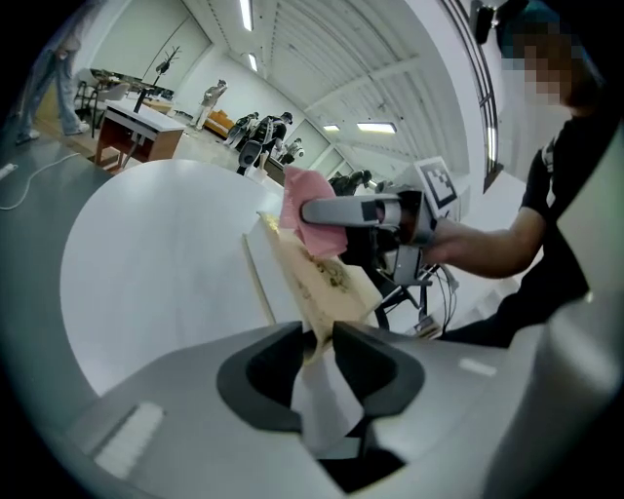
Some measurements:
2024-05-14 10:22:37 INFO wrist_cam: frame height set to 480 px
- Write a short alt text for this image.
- Gripper holding a cloth against a smudged board
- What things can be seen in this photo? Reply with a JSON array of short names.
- ["black gripper fingers", "pink cloth", "second gripper", "square black-and-white marker", "board with dark smudges", "round white table", "desk", "people", "ceiling lights"]
- Guess how far the cloth at (328, 240) is from the lens. Reply in plain English.
- I'd estimate 0.171 metres.
- How far is the spot at (428, 326) from me, looking through this camera? Reply in plain English.
- The camera is 1.427 metres from the spot at (428, 326).
- Give me the range from the camera to the spot at (448, 203). Reply in plain English.
- Roughly 0.142 metres.
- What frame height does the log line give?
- 480 px
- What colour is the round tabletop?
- The round tabletop is white.
